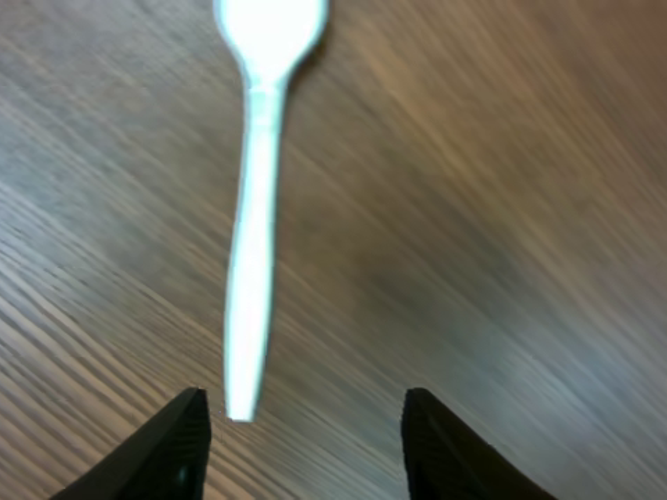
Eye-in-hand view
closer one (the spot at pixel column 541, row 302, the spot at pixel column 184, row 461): the spot at pixel column 184, row 461
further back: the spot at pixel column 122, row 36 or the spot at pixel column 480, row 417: the spot at pixel column 480, row 417
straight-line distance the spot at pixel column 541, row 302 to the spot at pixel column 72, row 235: 6 inches
